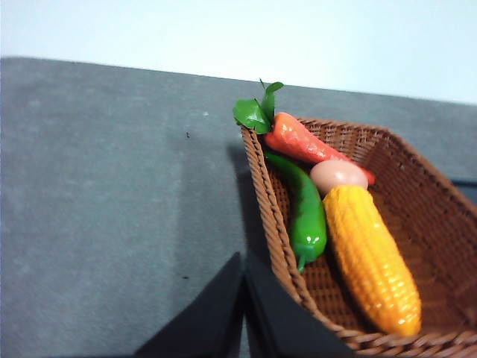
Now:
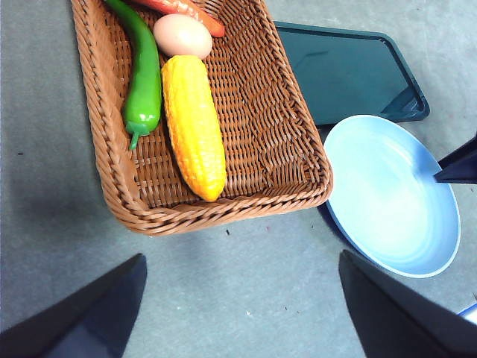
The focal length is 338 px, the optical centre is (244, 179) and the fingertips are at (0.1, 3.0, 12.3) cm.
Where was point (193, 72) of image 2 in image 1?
[360, 196]
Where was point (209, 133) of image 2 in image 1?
[391, 253]
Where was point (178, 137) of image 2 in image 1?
[352, 258]
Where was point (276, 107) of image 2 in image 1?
[461, 238]
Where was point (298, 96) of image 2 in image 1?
out of view
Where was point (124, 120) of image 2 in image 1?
[291, 242]
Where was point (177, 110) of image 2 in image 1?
[347, 231]
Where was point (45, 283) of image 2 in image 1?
out of view
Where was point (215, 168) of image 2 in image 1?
[407, 294]
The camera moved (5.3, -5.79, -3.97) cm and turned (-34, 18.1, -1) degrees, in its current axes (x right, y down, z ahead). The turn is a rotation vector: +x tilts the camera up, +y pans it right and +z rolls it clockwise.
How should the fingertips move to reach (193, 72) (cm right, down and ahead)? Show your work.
Same point in image 1: (360, 196)
Lens distortion: small
Corrected for the turn = (360, 196) rotated by (34, -18.1, 1) degrees = (256, -20)
Shift in y = -20 - 72 = -92 px
Pixels from centre = -20 - 179 = -199 px
Depth = (focal length * move down - pixels from centre * move ahead) / shift = (338 * (-5.79) - (-199) * (-3.97)) / (-92) = (-1957.02 - 790.03) / (-92) = -2747.05 / (-92) = 29.9 cm
Right of the camera = (x - centre x) * depth / focal length = (193 - 244) * 29.9 / 338 = -4.5 cm
Down from the camera = (y - centre y) * depth / focal length = (72 - 179) * 29.9 / 338 = -9.5 cm
From the fingertips = (right, down, depth) - fingertips = (-4.5, -9.5, 29.9) - (0.1, 3.0, 12.3) = (-4.6, -12.5, 17.6) cm
Between the fingers? no
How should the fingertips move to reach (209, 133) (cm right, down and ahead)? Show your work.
Same point in image 1: (391, 253)
Lens distortion: small
Corrected for the turn = (391, 253) rotated by (34, -18.1, 1) degrees = (278, 47)
Shift in y = 47 - 133 = -86 px
Pixels from centre = 47 - 179 = -132 px
Depth = (focal length * move down - pixels from centre * move ahead) / shift = (338 * (-5.79) - (-132) * (-3.97)) / (-86) = (-1957.02 - 524.04) / (-86) = -2481.06 / (-86) = 28.8 cm
Right of the camera = (x - centre x) * depth / focal length = (209 - 244) * 28.8 / 338 = -3.0 cm
Down from the camera = (y - centre y) * depth / focal length = (133 - 179) * 28.8 / 338 = -3.9 cm
From the fingertips = (right, down, depth) - fingertips = (-3.0, -3.9, 28.8) - (0.1, 3.0, 12.3) = (-3.1, -6.9, 16.5) cm
Between the fingers? no
